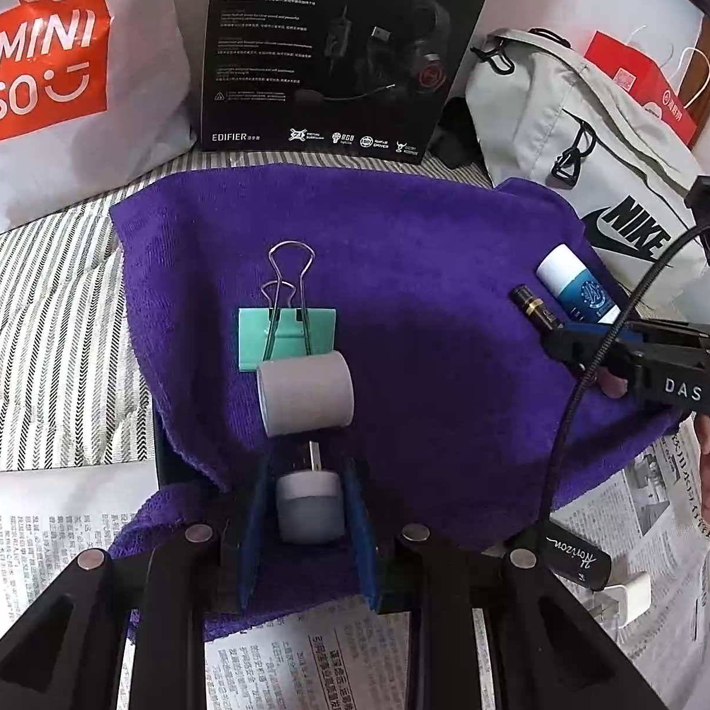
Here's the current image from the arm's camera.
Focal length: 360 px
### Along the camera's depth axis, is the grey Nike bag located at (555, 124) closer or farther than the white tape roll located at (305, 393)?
farther

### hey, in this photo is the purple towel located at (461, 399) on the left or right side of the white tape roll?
right

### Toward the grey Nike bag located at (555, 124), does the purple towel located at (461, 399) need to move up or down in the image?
up

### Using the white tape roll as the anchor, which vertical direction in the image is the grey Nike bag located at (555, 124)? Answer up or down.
up

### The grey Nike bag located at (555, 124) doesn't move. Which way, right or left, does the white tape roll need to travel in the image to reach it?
right

